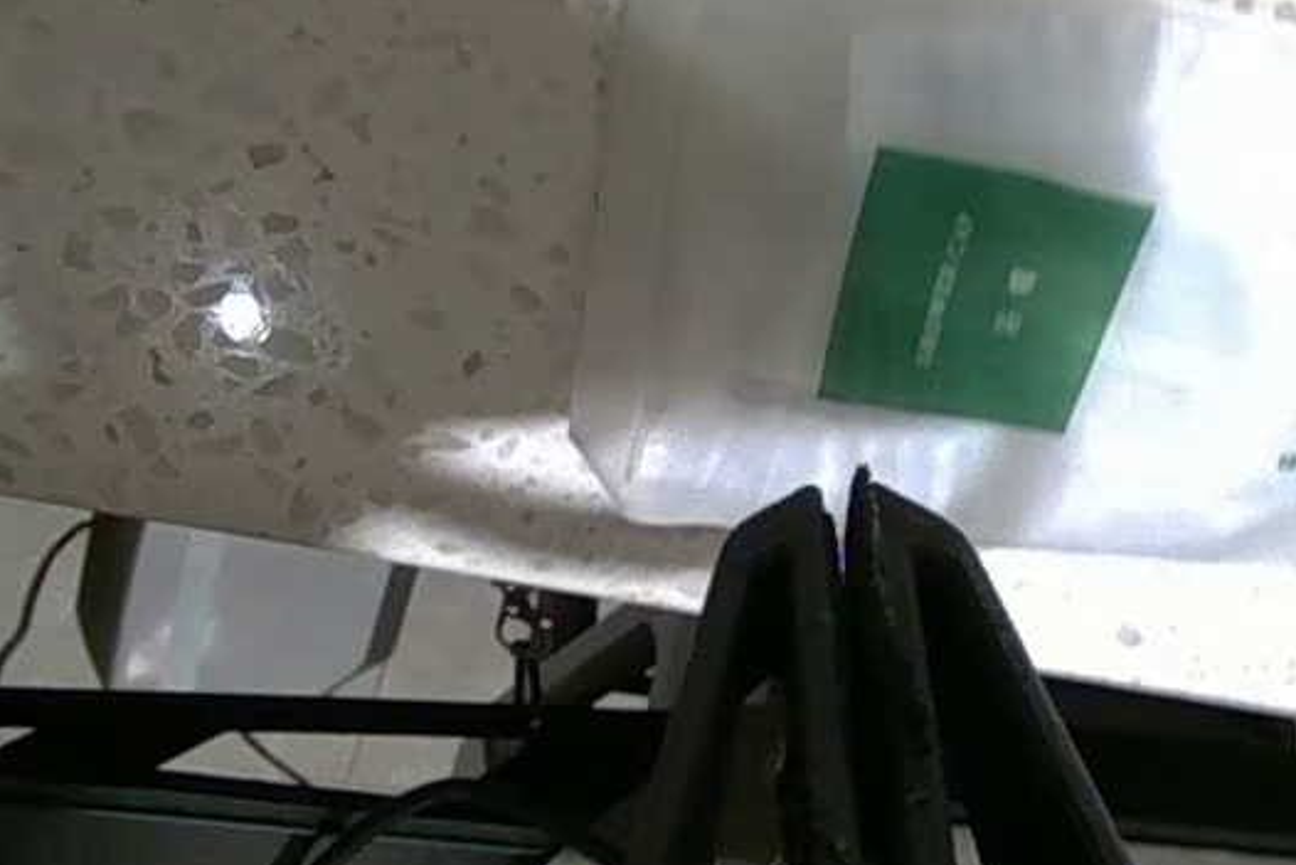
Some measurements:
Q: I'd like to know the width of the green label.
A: 0.027 m.
